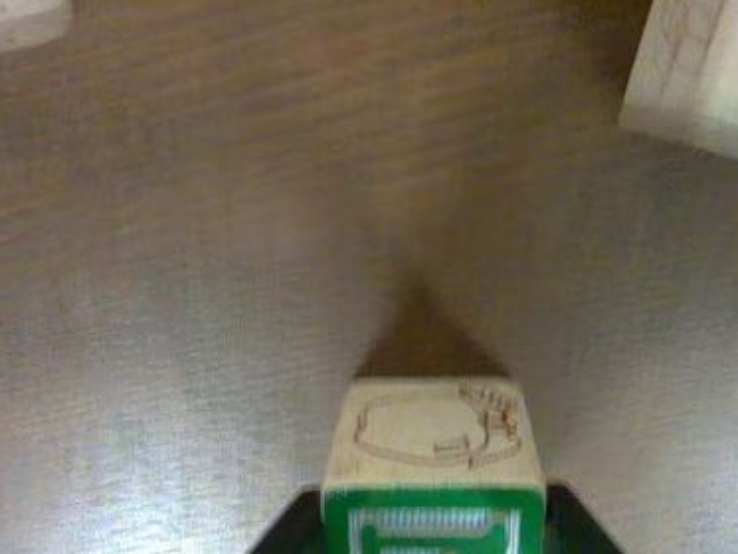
Q1. Ranking point (210, 343) and point (353, 515) by distance from the camera, which comes out farther?
A1. Point (210, 343)

Q2. what is distance of point (285, 335) to the camera
A rough figure will do.
A2. 110 mm

Q3. How far into the scene is point (717, 521), counting from the camera? A rough figure will do.
A3. 113 mm

